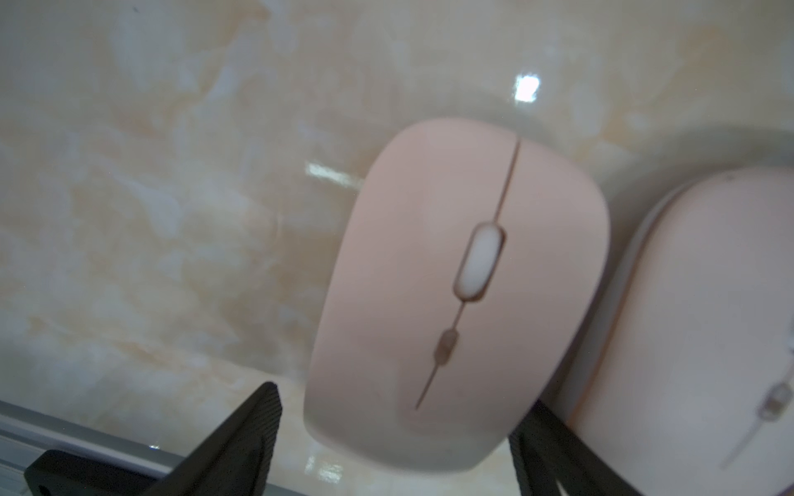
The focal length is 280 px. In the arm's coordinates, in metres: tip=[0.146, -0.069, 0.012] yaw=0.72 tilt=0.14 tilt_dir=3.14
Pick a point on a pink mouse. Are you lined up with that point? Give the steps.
Pink mouse: pixel (430, 279)
Spot straight below the gripper: (394, 400)
Error right in the picture ≈ 0.009 m
Error up in the picture ≈ 0.054 m
Picture right, in the arm's axes = (cos(yaw), sin(yaw)) = (cos(0.72), sin(0.72)) = (0.752, 0.659)
Picture up, in the arm's axes = (-sin(yaw), cos(yaw)) = (-0.659, 0.752)
Move = error right × picture right + error up × picture up = 0.009 × (0.752, 0.659) + 0.054 × (-0.659, 0.752) = (-0.029, 0.047) m
New position = tip + move = (0.146, -0.069) + (-0.029, 0.047) = (0.117, -0.022) m
Length of the move = √((-0.029)² + 0.047²) = 0.055 m
Lined up (within 0.02 m)? 0.055 ≥ 0.02, so no
